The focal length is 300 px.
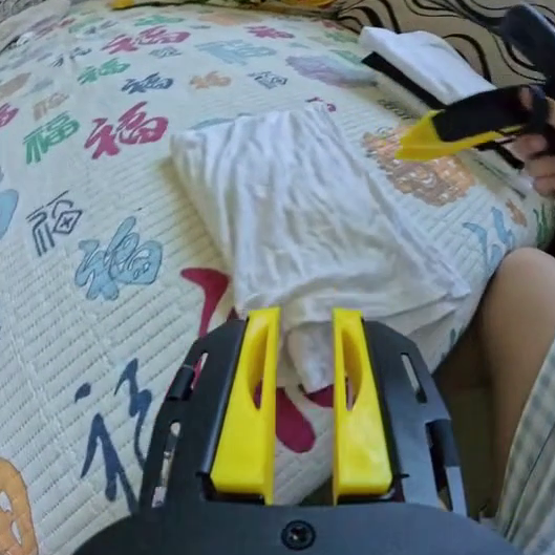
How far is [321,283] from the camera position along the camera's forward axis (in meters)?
0.28

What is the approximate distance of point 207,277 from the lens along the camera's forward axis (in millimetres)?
275

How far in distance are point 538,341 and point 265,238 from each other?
1.063 ft

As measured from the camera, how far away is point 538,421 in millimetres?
198

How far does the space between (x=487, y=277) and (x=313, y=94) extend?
1.413 feet

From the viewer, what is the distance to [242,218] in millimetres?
305

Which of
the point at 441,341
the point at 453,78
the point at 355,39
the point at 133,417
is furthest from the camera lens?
the point at 355,39

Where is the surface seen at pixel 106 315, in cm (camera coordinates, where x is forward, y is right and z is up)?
(24.7, -15.9, -3.2)

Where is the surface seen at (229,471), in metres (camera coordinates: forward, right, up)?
(0.061, -0.013, -0.046)

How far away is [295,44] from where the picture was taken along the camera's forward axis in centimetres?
66.1

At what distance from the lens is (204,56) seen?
0.54 metres

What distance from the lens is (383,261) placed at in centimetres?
30.6

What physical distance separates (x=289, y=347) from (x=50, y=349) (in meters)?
0.22

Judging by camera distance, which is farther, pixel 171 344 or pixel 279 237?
pixel 279 237

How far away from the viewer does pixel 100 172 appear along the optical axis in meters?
0.33

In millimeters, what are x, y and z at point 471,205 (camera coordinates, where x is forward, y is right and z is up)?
(393, 301, 120)

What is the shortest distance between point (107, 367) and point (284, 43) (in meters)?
0.83

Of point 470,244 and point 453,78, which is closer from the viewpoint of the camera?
point 470,244

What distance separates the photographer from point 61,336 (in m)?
0.23

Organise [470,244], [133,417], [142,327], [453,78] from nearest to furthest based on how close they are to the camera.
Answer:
[133,417] → [142,327] → [470,244] → [453,78]

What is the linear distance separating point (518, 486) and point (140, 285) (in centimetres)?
42.7

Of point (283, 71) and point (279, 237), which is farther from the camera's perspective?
point (283, 71)

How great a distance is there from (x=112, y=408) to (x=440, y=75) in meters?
0.75
